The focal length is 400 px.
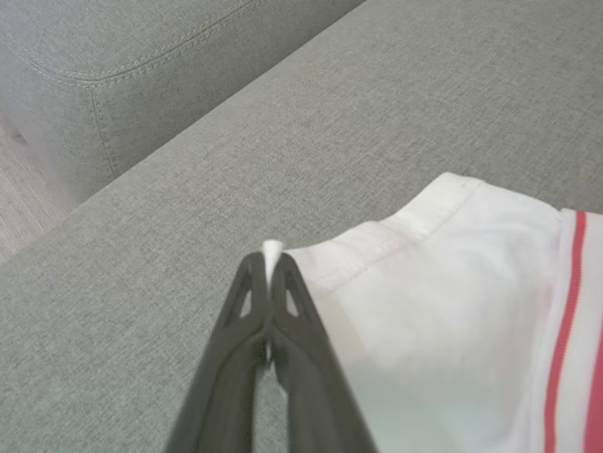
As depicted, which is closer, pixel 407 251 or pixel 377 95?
pixel 407 251

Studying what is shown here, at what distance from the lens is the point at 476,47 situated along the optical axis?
9.79 inches

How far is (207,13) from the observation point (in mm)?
333

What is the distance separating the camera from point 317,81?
248mm

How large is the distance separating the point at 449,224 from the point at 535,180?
0.182 ft

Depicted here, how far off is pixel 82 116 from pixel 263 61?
0.167 m

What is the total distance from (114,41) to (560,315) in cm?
34.4

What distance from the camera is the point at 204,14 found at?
332mm

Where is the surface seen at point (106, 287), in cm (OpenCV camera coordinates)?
(-8.9, 2.8, 17.5)

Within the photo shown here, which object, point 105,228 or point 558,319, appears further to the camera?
point 105,228

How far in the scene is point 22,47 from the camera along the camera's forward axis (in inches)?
12.57

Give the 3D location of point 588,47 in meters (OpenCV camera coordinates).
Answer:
(0.167, -0.104, 0.243)

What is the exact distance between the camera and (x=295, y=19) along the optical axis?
1.244 ft

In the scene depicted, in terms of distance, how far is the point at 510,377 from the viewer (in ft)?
0.464

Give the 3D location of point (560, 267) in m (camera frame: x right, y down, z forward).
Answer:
(0.100, 0.016, 0.161)

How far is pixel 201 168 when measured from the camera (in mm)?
215

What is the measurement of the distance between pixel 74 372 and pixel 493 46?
0.283 meters

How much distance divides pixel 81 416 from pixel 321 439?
12.8 centimetres

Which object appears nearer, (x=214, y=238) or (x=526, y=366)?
(x=526, y=366)

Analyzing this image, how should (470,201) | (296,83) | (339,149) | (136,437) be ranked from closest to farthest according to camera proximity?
(136,437)
(470,201)
(339,149)
(296,83)

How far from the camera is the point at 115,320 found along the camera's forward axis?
0.542 feet

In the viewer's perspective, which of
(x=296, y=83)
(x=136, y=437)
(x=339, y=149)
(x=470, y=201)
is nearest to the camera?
(x=136, y=437)

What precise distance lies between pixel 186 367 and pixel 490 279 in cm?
12.0
